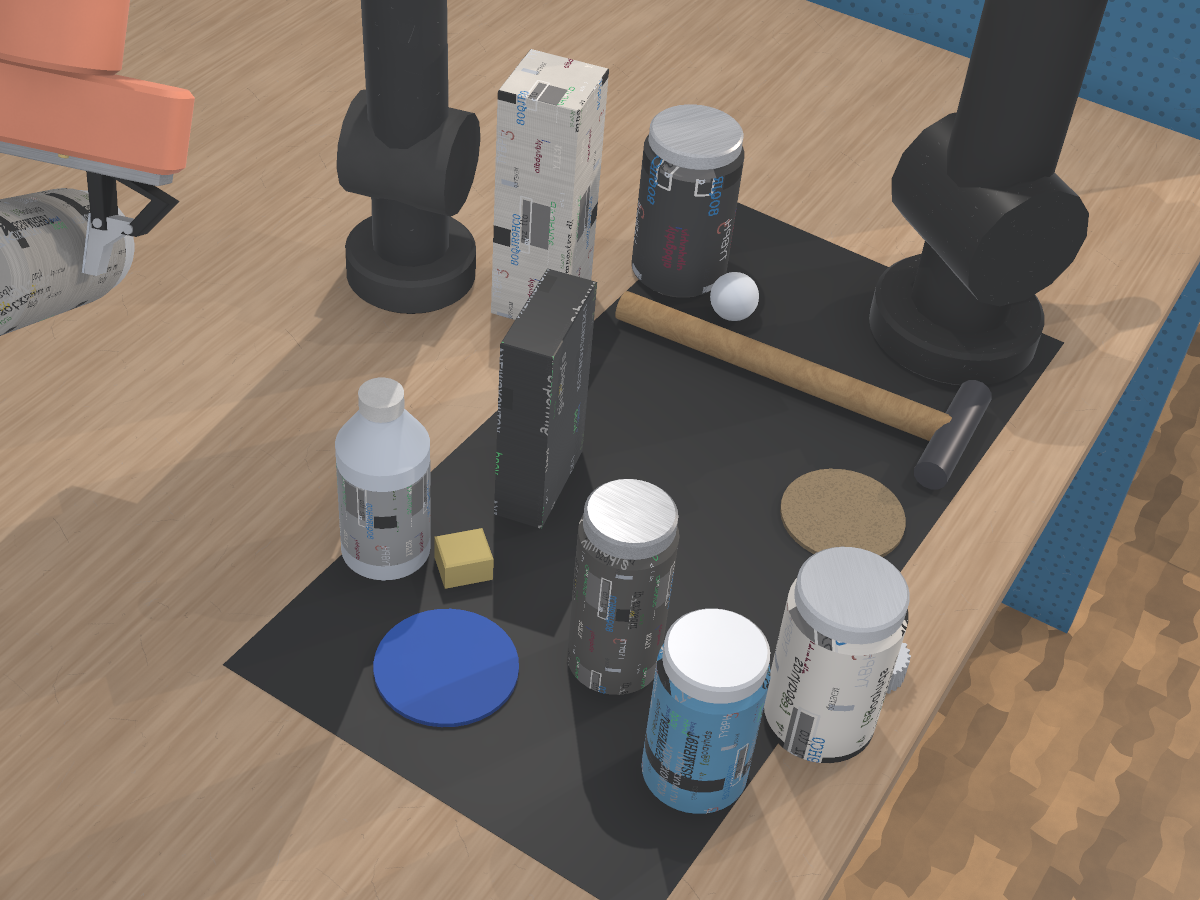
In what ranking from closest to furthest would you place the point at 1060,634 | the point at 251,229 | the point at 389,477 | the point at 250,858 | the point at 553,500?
the point at 250,858 → the point at 389,477 → the point at 553,500 → the point at 251,229 → the point at 1060,634

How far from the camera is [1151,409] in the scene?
1.87 metres

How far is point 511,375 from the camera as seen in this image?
43.79 inches

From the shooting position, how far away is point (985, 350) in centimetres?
133.4

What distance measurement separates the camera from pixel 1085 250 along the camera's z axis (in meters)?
1.50

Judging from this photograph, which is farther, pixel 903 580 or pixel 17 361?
pixel 17 361

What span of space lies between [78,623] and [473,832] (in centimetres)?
31.5

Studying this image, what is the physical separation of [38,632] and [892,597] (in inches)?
22.35

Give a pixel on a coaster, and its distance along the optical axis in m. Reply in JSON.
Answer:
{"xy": [842, 512], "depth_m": 1.234}

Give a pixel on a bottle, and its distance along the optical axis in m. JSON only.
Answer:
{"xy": [383, 485], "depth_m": 1.093}

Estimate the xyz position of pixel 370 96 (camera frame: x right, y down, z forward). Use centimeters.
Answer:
(-17.6, -27.2, 126.1)

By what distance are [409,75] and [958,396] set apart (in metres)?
0.50

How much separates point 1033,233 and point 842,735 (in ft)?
1.47

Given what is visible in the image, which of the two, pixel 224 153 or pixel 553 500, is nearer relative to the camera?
pixel 553 500

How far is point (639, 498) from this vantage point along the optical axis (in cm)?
102.4

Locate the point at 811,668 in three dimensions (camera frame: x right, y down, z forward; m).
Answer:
(0.130, 0.134, 1.009)

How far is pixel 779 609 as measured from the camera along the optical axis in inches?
45.92

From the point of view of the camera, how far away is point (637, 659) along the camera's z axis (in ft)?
3.52

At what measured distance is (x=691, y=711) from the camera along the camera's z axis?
96.4 centimetres
